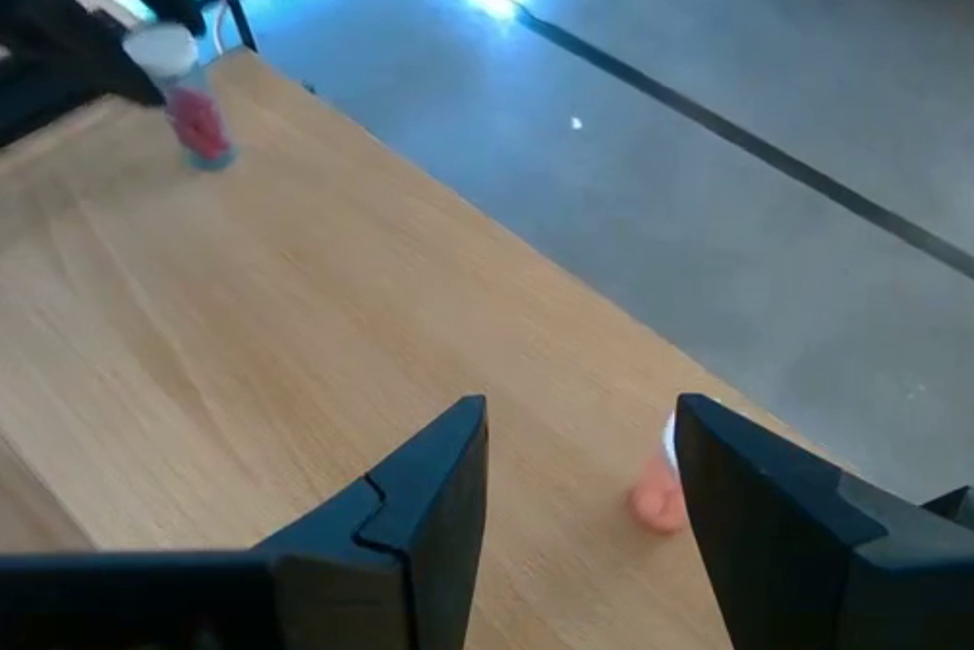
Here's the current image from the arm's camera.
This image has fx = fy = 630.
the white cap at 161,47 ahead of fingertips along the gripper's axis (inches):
7.3
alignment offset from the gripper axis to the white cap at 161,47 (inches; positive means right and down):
(-6.5, -2.7)
